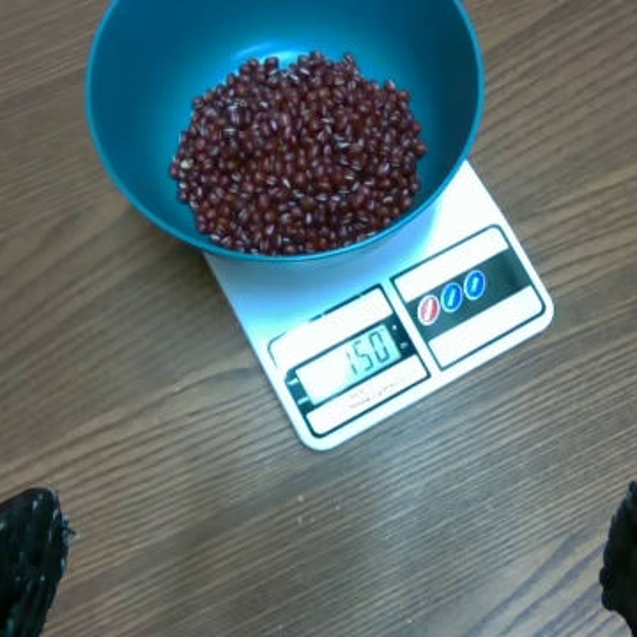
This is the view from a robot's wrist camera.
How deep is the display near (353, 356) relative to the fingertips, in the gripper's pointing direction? Approximately 189mm.
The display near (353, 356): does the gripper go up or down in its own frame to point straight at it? Down.
